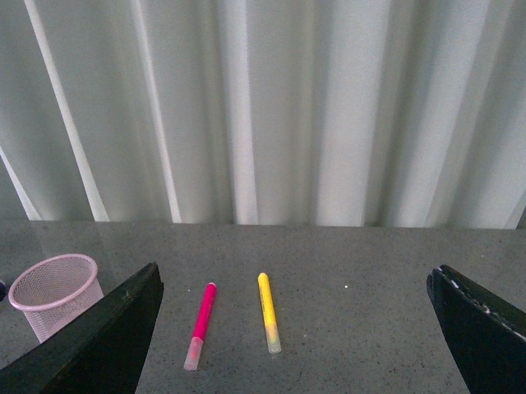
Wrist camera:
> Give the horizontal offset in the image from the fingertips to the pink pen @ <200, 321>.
Left: 92 mm
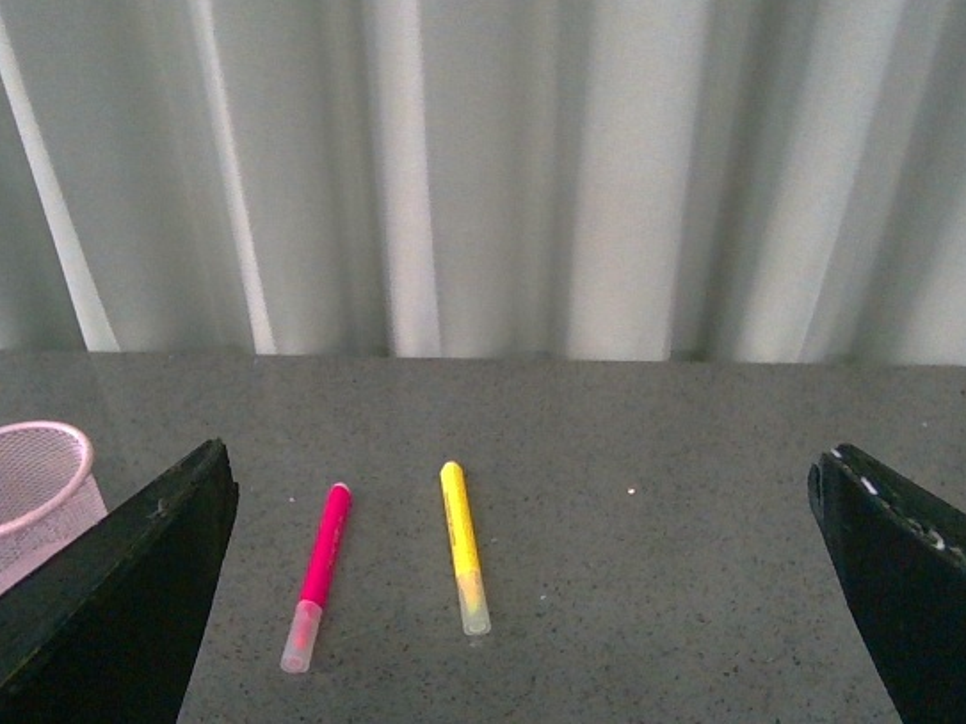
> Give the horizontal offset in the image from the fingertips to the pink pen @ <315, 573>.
Left: 93 mm
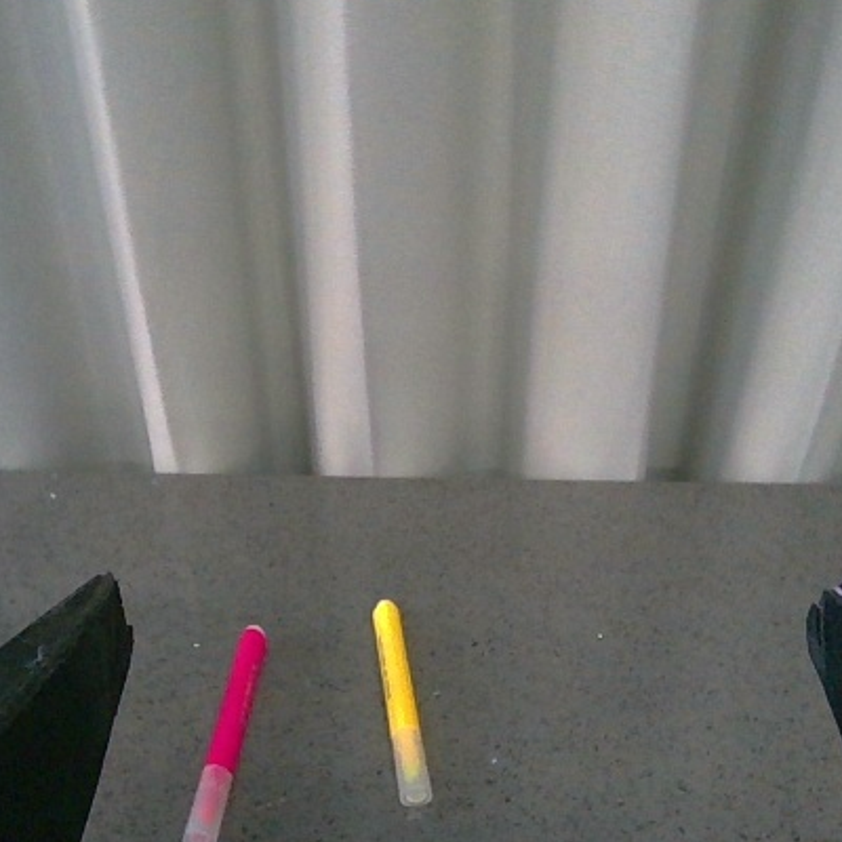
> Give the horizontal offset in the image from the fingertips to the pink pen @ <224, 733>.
Left: 93 mm
